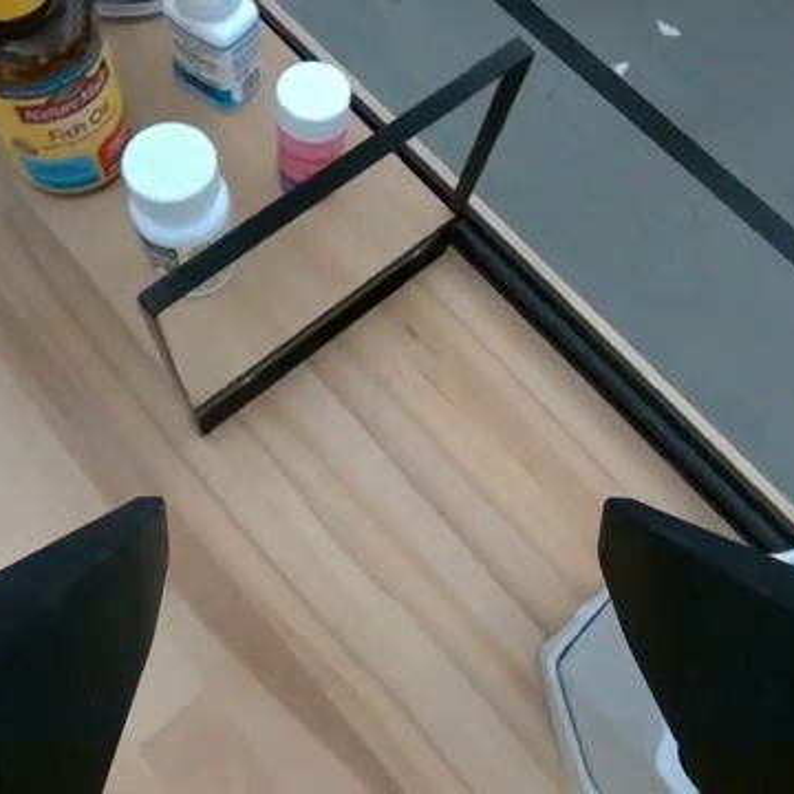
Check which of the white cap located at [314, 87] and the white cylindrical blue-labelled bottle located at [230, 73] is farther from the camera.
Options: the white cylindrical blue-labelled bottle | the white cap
the white cylindrical blue-labelled bottle

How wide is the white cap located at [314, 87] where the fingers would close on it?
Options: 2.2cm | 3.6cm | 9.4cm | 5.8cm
3.6cm

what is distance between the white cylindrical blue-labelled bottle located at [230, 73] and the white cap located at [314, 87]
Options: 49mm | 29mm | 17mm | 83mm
83mm

